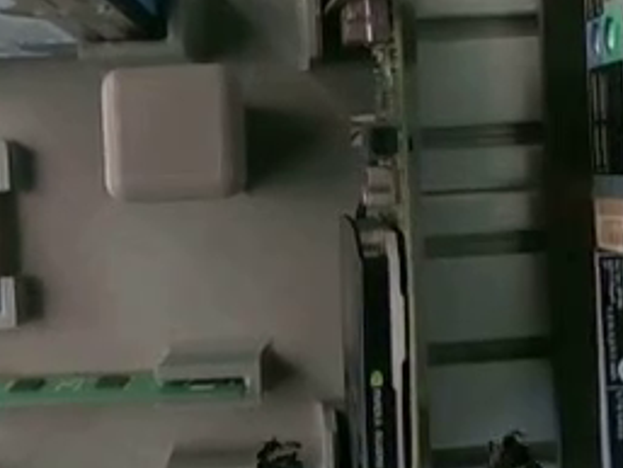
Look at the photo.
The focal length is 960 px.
As far as I can tell, the gpu located at (379, 350) is 271 millimetres from the camera.
Straight-line distance, the gpu located at (379, 350) to point (35, 452): 152 millimetres.
Between point (328, 3) and point (35, 452), the one lying at greater depth is point (35, 452).
The z-distance from the camera to point (561, 350) is 340 millimetres.
Of point (374, 212) and point (597, 314), the one sitting further away is point (597, 314).
The distance from the camera to point (166, 15) is 303 millimetres.
The distance from the camera to point (30, 255) comes out to 346 millimetres.
The distance separating point (30, 255) and point (328, 3) is roughly 140 millimetres.
